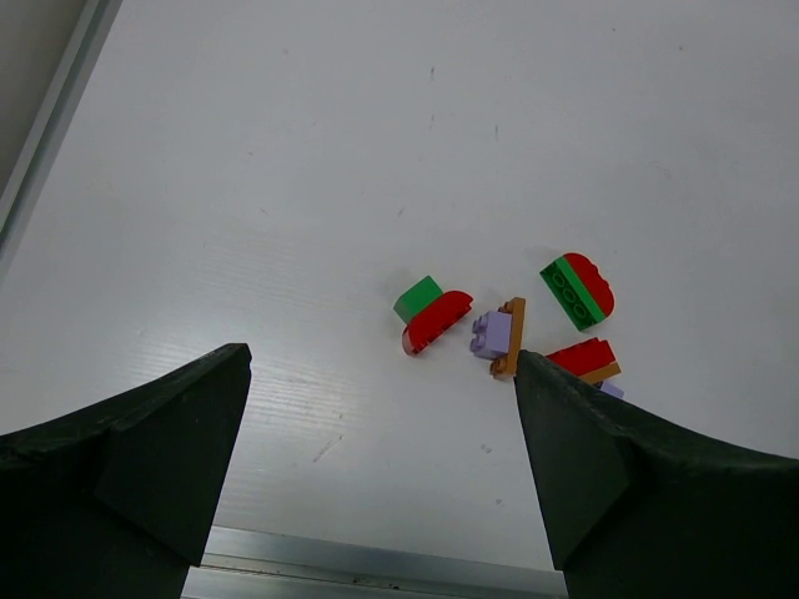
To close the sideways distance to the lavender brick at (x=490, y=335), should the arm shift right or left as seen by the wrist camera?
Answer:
right
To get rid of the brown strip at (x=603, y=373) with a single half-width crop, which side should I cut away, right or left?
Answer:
right
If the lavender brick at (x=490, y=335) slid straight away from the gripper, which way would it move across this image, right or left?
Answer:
right
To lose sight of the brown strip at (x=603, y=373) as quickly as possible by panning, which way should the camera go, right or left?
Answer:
left
